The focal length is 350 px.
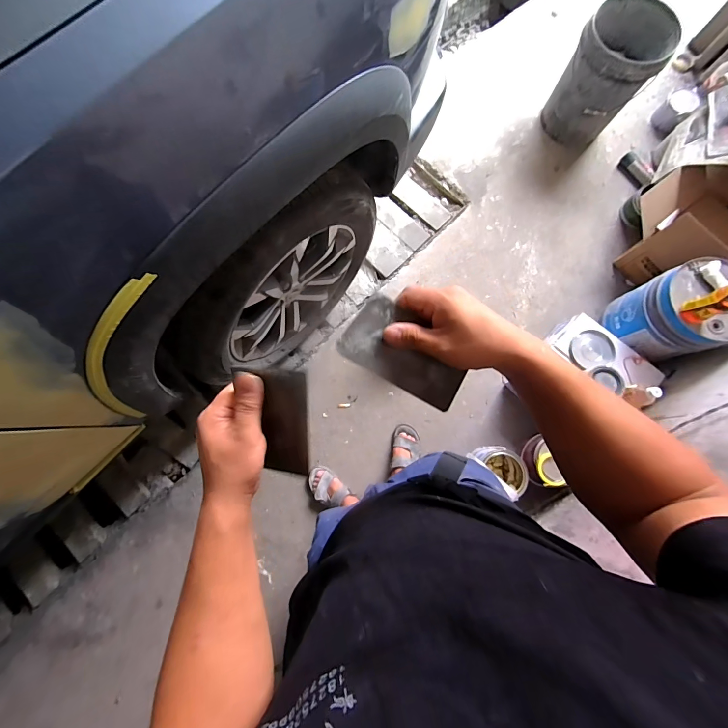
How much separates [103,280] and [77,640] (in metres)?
1.440

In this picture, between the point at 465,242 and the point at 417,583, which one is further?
the point at 465,242

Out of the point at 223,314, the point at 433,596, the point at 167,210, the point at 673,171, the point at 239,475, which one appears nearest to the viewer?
the point at 433,596

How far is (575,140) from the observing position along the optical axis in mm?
1573

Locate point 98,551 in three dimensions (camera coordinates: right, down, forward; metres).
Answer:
(-0.983, 0.692, 1.270)

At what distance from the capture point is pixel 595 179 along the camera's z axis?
1.572m

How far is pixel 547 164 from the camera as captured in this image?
1.590 meters

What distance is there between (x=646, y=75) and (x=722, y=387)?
1085 mm

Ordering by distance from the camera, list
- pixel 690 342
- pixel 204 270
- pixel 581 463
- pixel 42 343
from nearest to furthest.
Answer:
pixel 581 463 → pixel 42 343 → pixel 204 270 → pixel 690 342

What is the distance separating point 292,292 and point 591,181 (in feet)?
4.736

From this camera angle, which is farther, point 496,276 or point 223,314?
point 496,276

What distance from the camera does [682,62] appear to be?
1763 millimetres

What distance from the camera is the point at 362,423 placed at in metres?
1.318

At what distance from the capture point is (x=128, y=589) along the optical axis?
4.072 ft

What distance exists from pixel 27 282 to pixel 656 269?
181.2 cm

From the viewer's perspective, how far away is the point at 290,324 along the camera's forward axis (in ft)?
3.951

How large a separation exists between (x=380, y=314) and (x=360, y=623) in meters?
0.263

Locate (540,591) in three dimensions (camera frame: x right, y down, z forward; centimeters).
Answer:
(11.0, 14.3, 22.9)

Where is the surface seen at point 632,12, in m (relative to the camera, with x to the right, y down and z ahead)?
(1.005, -1.322, 1.333)

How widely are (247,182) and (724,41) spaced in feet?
7.713

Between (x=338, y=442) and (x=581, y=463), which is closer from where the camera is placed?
(x=581, y=463)

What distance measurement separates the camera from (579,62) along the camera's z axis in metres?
1.336

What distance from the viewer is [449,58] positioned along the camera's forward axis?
196.3 cm
